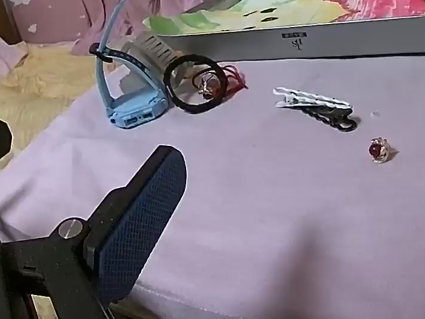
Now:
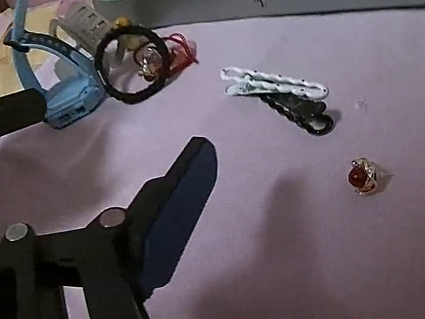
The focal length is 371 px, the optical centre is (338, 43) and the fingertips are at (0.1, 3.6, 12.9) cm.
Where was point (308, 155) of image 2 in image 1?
[339, 142]
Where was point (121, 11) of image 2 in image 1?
[180, 45]
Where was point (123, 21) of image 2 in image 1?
[187, 51]
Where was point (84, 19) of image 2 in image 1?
[153, 46]
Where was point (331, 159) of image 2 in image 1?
[355, 144]
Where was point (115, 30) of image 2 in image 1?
[180, 57]
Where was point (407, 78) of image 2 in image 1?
[408, 99]
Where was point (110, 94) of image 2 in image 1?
[176, 104]
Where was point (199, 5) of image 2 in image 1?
[246, 46]
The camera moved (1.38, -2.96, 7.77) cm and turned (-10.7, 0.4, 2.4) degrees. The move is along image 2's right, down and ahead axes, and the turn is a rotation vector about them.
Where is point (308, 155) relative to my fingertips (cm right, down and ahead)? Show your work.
Match in image 1: (339, 142)
Lens distortion: small
Corrected for the turn = (339, 142) rotated by (10.7, -0.4, -2.4) degrees = (339, 70)
Disparity in y = 70 − 155 = -85 px
Pixels from centre = 70 − 43 = 27 px
Depth = (focal length × move down − pixels from centre × move ahead) / disparity = (371 × (-2.96) − 27 × 7.77) / (-85) = (-1098.16 − 209.79) / (-85) = -1307.95 / (-85) = 15.4 cm
Right of the camera ≈ -1.3 cm
Down from the camera ≈ 4.8 cm
From the fingertips = (right, down, depth) − fingertips = (-1.3, 4.8, 15.4) − (0.1, 3.6, 12.9) = (-1.4, 1.2, 2.5) cm
Between the fingers? no
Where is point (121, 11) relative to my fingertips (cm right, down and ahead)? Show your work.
Match in image 1: (180, 45)
Lens distortion: too large to triangulate
Depth by eye ≈ 28.1 cm
Right of the camera ≈ -18.8 cm
Down from the camera ≈ -2.8 cm
From the fingertips = (right, down, depth) − fingertips = (-18.8, -2.8, 28.1) − (0.1, 3.6, 12.9) = (-18.9, -6.4, 15.2) cm
Between the fingers? no
